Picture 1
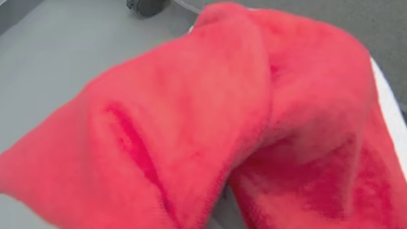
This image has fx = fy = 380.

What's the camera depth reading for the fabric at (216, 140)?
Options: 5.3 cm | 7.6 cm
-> 7.6 cm
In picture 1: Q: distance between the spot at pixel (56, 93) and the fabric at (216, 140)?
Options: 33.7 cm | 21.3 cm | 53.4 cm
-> 53.4 cm
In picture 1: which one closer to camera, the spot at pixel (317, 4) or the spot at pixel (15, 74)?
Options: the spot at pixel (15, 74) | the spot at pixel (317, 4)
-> the spot at pixel (317, 4)
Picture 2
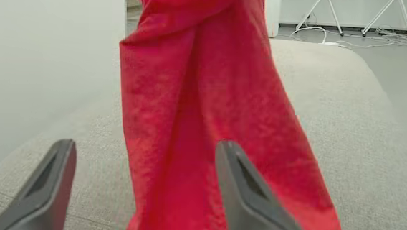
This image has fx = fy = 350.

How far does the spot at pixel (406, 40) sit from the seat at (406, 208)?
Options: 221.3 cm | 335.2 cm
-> 335.2 cm
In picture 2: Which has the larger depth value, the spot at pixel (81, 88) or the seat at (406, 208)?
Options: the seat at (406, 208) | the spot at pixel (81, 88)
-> the spot at pixel (81, 88)
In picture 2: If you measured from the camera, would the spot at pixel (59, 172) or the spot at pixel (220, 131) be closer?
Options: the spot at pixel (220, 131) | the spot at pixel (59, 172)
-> the spot at pixel (59, 172)
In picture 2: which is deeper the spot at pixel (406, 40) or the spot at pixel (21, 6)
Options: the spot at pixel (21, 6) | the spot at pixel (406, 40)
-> the spot at pixel (406, 40)
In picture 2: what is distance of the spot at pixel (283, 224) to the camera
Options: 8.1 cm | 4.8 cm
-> 8.1 cm
